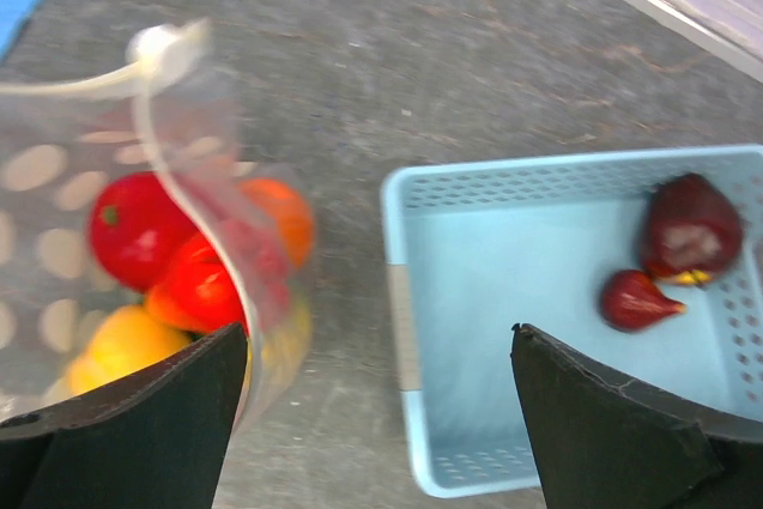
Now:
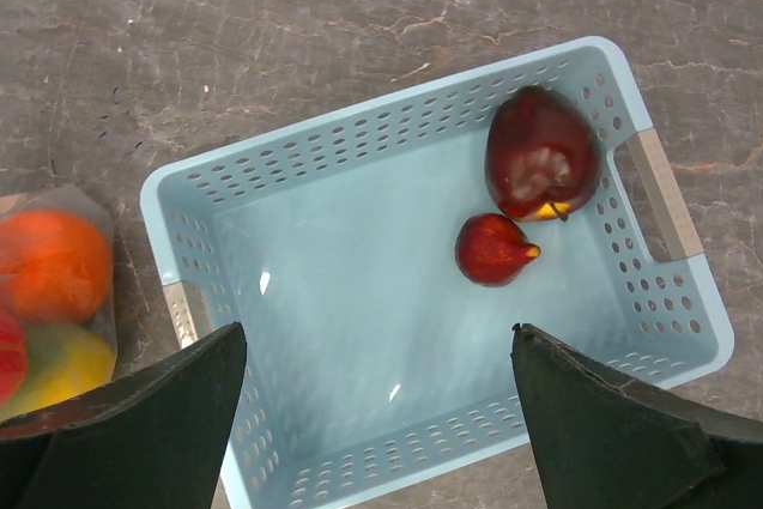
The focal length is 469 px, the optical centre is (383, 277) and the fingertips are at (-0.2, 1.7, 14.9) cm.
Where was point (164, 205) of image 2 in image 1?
[401, 200]
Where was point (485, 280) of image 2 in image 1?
[626, 324]
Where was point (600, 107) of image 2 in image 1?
[750, 202]
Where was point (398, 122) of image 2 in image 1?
[570, 179]
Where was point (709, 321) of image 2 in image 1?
out of view
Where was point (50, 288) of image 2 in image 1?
[281, 246]
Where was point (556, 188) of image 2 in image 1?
[707, 260]
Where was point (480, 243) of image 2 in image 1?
[629, 291]
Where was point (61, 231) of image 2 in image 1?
[291, 201]
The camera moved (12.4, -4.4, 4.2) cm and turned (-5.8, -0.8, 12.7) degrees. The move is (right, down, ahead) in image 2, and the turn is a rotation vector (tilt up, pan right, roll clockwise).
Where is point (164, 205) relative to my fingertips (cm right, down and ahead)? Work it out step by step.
Match in image 1: (401, 200)
Lens distortion: small
With the camera's turn undone = (401, 200) rotated by (5.8, 0.8, -12.7) degrees = (385, 148)
Shift in x = 385 - 164 = 221 px
Pixels from centre = 385 - 383 = 2 px
Depth = (focal length * move right - pixels from centre * move ahead) / shift = (469 * 12.4 - 2 * 4.2) / 221 = (5815.6 - 8.4) / 221 = 5807.2 / 221 = 26.3 cm
Right of the camera = (x - centre x) * depth / focal length = (164 - 383) * 26.3 / 469 = -12.3 cm
Down from the camera = (y - centre y) * depth / focal length = (205 - 277) * 26.3 / 469 = -4.0 cm
Offset = (right, down, depth) - fingertips = (-12.3, -4.0, 26.3) - (-0.2, 1.7, 14.9) = (-12.1, -5.7, 11.4) cm
Between the fingers? no
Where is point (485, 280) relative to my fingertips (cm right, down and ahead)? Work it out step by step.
Match in image 1: (626, 324)
Lens distortion: small
With the camera's turn undone = (626, 324) rotated by (5.8, 0.8, -12.7) degrees = (634, 221)
Shift in x = 634 - 485 = 149 px
Pixels from centre = 634 - 383 = 251 px
Depth = (focal length * move right - pixels from centre * move ahead) / shift = (469 * 12.4 - 251 * 4.2) / 149 = (5815.6 - 1054.2) / 149 = 4761.4 / 149 = 32.0 cm
Right of the camera = (x - centre x) * depth / focal length = (485 - 383) * 32.0 / 469 = 7.0 cm
Down from the camera = (y - centre y) * depth / focal length = (280 - 277) * 32.0 / 469 = 0.2 cm
Offset = (right, down, depth) - fingertips = (7.0, 0.2, 32.0) - (-0.2, 1.7, 14.9) = (7.2, -1.5, 17.1) cm
Between the fingers? no
